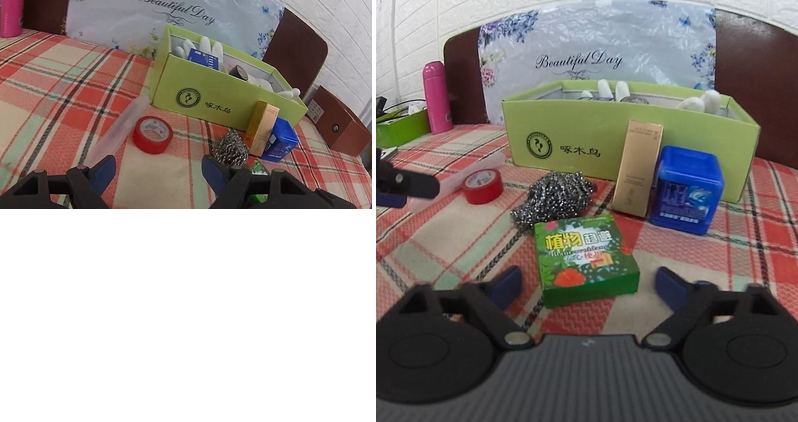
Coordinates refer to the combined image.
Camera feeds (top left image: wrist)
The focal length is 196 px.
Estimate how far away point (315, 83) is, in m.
0.478
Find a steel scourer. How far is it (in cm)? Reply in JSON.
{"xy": [231, 148], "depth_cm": 22.1}
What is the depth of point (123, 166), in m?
0.200
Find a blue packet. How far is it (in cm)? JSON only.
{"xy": [203, 58], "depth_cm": 33.3}
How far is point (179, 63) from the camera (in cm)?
24.4
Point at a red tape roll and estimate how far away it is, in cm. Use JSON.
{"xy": [153, 134], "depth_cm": 22.6}
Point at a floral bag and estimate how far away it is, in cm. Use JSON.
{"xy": [161, 4], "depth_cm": 37.4}
